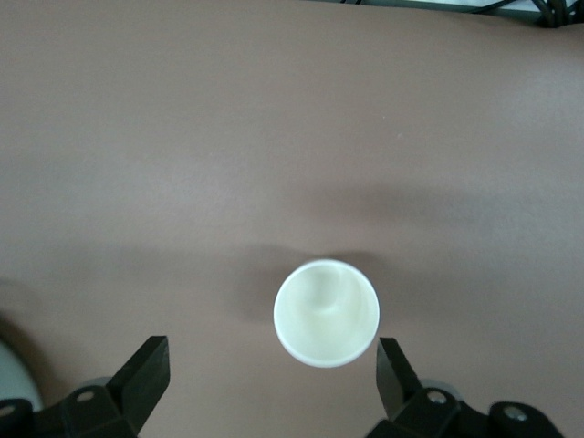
fingertips → the white cup near <326, 313>	17.9 cm
